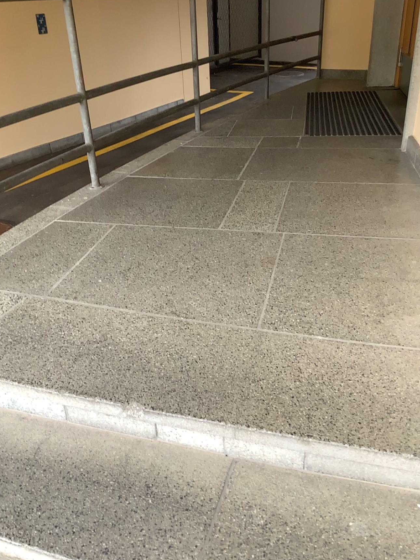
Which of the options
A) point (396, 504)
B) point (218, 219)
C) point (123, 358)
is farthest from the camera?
point (218, 219)

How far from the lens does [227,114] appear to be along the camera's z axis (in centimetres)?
424

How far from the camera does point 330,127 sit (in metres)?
3.78

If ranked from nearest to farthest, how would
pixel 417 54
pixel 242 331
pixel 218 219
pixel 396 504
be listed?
pixel 396 504
pixel 242 331
pixel 218 219
pixel 417 54

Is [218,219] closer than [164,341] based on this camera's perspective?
No

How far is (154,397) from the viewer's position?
1.31m

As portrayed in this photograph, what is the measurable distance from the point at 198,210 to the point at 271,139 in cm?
135

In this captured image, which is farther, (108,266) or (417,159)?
(417,159)

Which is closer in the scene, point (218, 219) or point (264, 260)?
point (264, 260)

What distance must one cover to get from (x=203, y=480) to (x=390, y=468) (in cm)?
44

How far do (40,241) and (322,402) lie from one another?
56.7 inches

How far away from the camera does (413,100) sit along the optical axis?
298 centimetres

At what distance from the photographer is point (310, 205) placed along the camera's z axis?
244 cm

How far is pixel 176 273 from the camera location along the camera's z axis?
6.21ft

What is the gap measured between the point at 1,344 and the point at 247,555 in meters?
0.93

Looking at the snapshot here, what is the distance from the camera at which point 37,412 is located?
147 centimetres

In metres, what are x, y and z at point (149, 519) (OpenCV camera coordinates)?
(-0.14, 0.54, 1.17)

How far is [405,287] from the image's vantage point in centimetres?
172

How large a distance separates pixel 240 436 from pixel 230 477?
10 centimetres

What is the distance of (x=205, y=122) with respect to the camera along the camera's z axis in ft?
13.0

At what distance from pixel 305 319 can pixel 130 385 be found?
0.58 metres

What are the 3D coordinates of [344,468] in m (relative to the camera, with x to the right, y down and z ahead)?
(0.32, 0.44, 1.22)

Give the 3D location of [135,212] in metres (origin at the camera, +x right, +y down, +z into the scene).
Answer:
(-0.35, -0.32, 2.44)
